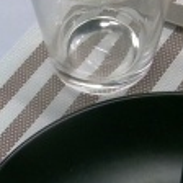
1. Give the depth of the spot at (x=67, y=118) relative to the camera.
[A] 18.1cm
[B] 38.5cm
[A]
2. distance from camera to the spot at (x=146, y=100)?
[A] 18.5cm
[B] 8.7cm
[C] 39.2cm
[A]
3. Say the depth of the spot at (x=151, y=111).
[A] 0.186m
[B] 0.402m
[A]
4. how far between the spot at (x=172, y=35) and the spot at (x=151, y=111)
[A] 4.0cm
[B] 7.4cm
[B]
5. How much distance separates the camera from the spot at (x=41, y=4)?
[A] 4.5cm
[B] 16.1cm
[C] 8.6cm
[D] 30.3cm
[B]
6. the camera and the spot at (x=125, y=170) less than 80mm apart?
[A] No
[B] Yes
[A]
